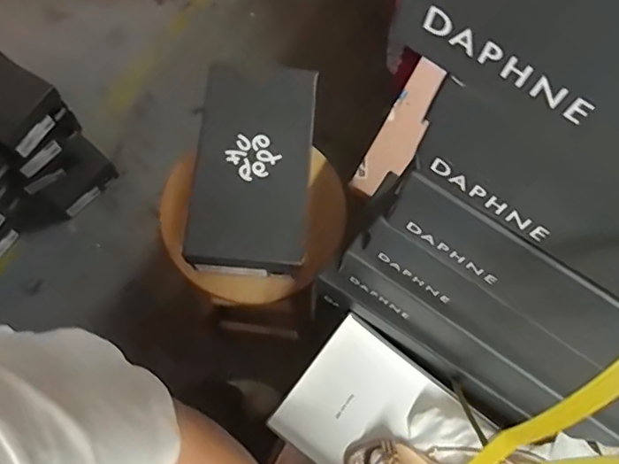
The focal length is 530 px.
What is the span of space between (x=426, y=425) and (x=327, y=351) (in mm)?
140

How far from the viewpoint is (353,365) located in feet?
2.10

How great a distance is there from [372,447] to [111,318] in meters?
0.83

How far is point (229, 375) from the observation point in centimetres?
124.0

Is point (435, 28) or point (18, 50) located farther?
point (18, 50)

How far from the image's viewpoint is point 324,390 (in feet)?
2.06

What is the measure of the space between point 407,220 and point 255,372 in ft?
3.10

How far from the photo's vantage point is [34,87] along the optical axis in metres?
1.07

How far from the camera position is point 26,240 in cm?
134.4

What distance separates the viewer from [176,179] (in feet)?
2.59

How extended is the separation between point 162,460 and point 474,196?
0.24 meters

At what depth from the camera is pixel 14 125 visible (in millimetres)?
1075

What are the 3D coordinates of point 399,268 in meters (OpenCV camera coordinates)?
(0.080, 0.033, 0.473)

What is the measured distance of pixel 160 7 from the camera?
5.210 feet

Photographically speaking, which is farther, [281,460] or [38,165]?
[38,165]

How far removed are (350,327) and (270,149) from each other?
0.885 feet

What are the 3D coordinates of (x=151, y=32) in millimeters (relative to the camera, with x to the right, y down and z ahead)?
(-467, -590, 1570)

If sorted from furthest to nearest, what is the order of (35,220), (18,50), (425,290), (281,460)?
(18,50) → (35,220) → (281,460) → (425,290)

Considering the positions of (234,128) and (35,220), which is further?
(35,220)

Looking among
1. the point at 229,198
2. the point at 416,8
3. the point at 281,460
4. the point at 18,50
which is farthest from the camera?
the point at 18,50

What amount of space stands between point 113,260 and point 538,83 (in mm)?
1244

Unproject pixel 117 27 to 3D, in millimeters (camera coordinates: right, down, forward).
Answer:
(-572, -609, 1577)

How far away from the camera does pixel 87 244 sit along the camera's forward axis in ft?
4.65
